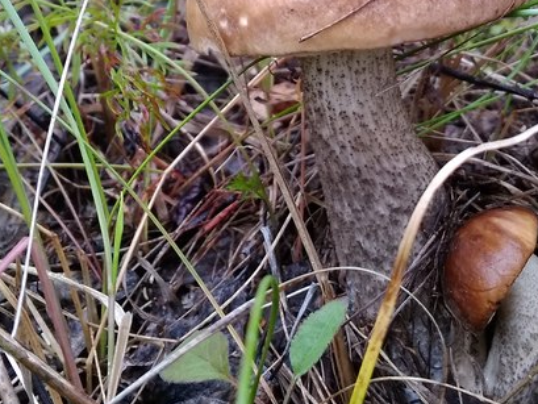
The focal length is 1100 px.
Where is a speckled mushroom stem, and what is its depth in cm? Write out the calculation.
Location: (366, 163)
Edge pixels: (353, 53), (371, 321)
Apparent size = √((371 − 353)² + (321 − 53)²) = 269 px
Real size ≈ 7.6 cm
Distance from the camera = focal length × real size ÷ apparent size = 1100 × 7.6 ÷ 269 = 31.1 cm
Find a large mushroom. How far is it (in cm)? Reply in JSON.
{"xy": [349, 25], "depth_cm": 25.0}
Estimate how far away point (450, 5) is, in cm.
25.8
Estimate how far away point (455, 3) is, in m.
0.26
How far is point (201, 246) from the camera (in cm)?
34.9
